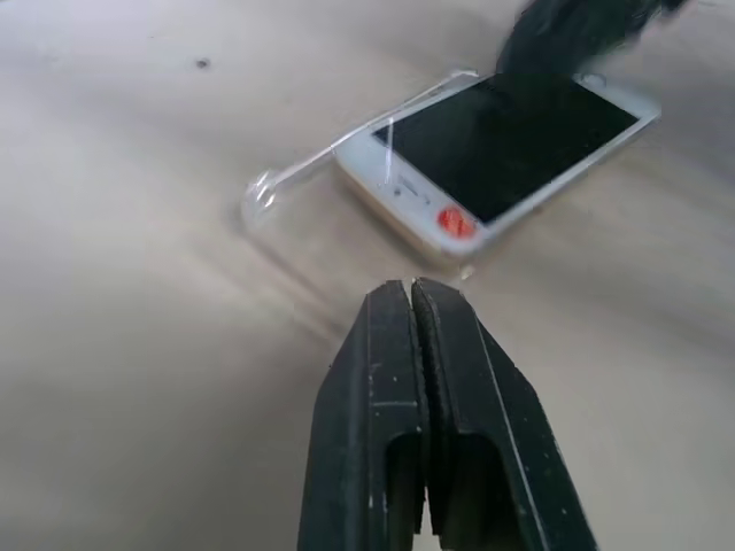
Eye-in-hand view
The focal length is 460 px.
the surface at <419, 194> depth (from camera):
13.4 cm
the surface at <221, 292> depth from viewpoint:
11.5 cm
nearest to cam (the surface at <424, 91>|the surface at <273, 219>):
the surface at <273, 219>
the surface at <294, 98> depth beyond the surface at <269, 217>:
3.1 cm
